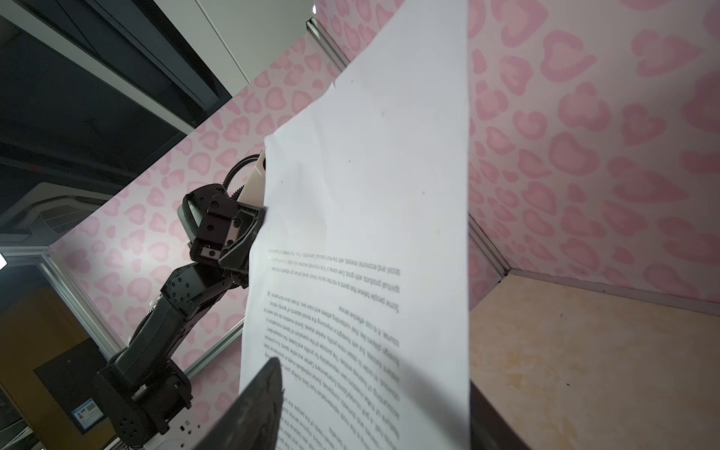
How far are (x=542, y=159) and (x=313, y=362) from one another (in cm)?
49.0

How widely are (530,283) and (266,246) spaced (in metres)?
0.654

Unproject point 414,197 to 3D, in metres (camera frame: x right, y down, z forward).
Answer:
(0.020, -0.010, 0.088)

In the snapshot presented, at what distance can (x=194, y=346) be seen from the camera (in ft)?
2.488

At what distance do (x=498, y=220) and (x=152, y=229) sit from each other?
1006 millimetres

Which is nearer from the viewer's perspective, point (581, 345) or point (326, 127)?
point (326, 127)

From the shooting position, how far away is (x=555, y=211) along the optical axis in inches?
18.87

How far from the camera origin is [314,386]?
132 millimetres

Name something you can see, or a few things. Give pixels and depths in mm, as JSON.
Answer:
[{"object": "sheet", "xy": [370, 233], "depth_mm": 109}]

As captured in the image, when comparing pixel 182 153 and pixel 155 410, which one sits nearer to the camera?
pixel 155 410

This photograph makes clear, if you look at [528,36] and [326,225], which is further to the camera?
[528,36]

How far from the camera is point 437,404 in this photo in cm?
7.5

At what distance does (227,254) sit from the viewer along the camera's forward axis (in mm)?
249

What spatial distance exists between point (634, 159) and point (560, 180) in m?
0.111

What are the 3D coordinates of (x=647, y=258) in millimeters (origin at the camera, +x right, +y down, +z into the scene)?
(444, 45, 385)

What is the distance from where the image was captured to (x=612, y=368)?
34.9 centimetres

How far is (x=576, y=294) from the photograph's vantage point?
1.619 feet

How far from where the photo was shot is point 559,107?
0.359m
